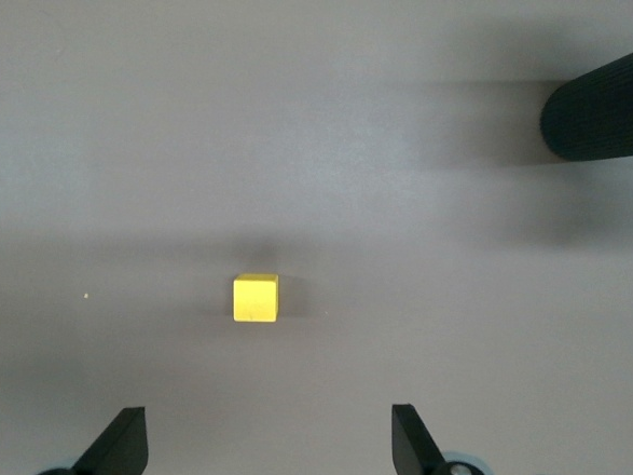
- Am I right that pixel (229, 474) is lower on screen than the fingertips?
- yes
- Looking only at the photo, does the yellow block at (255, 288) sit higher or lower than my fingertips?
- higher
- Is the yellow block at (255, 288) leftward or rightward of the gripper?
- left
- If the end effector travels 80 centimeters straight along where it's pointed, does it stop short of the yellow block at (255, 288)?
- no
